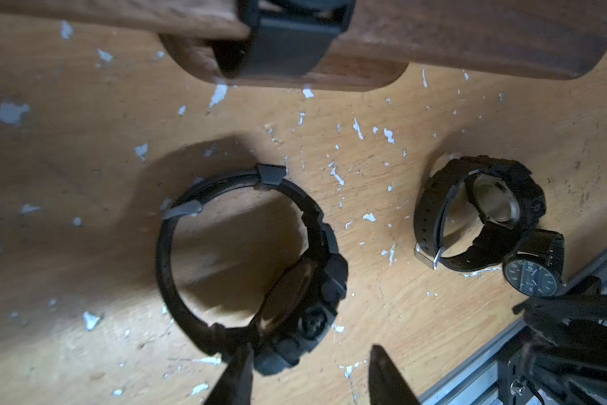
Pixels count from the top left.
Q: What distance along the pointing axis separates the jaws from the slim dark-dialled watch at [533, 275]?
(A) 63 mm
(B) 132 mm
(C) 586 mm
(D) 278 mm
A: (B)
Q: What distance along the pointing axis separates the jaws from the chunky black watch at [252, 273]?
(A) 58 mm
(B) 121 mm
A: (A)
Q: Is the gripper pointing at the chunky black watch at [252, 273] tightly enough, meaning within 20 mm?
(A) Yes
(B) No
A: (B)
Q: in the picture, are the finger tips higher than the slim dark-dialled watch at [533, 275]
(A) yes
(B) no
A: (B)
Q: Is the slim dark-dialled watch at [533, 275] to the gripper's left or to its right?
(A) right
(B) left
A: (A)
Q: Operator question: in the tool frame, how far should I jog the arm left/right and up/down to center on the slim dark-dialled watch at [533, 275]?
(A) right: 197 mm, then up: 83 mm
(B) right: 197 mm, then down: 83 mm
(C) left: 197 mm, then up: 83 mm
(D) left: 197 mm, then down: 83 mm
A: (B)
